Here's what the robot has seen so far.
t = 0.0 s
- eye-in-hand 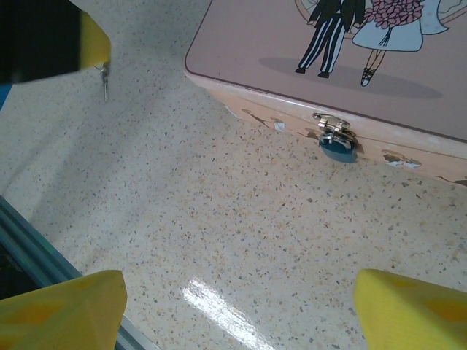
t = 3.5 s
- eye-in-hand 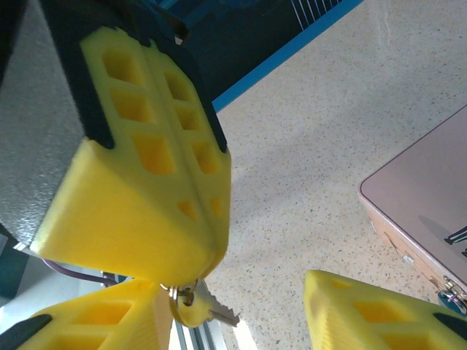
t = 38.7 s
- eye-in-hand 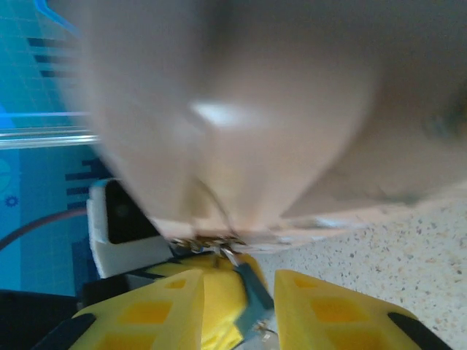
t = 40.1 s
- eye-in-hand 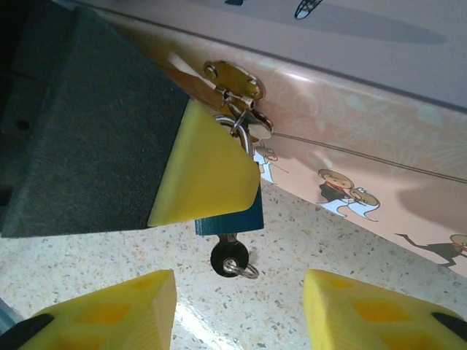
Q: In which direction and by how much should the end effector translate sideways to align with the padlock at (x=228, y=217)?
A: left 0.4 centimeters
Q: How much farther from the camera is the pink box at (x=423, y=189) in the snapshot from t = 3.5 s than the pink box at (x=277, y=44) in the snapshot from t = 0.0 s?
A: 7.9 centimeters
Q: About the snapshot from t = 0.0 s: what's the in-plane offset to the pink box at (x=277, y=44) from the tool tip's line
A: right 2.6 centimeters, then up 6.9 centimeters
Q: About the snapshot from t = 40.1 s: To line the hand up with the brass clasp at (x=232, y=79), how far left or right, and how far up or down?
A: left 0.2 centimeters, then up 6.0 centimeters
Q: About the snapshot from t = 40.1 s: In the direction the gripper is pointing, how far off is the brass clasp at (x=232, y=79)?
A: around 2.6 centimeters
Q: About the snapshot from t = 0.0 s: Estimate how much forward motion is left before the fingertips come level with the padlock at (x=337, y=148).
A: around 12.0 centimeters
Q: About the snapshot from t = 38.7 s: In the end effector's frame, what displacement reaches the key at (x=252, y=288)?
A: right 0.6 centimeters, then down 2.3 centimeters, then forward 1.9 centimeters
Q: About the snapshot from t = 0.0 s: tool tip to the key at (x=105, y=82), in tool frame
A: left 18.1 centimeters, then up 1.8 centimeters, then forward 33.9 centimeters
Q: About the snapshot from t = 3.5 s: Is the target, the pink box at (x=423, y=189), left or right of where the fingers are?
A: right
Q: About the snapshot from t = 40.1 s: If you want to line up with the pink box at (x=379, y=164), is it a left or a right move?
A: right
